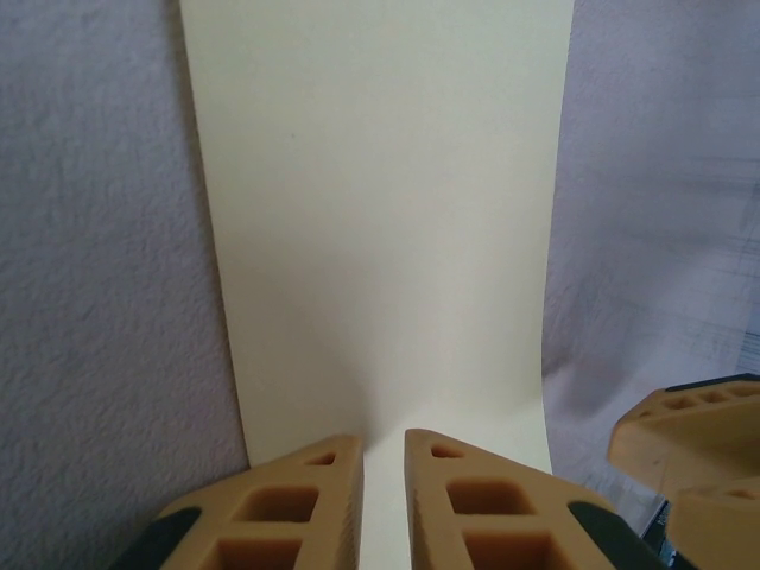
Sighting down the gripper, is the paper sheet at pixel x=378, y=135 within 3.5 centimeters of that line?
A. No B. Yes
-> A
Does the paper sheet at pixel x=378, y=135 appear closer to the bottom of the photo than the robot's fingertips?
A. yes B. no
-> B
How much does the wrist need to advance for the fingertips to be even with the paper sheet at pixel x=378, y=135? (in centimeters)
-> 1.3 centimeters
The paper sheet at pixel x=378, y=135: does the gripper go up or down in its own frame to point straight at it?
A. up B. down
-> A
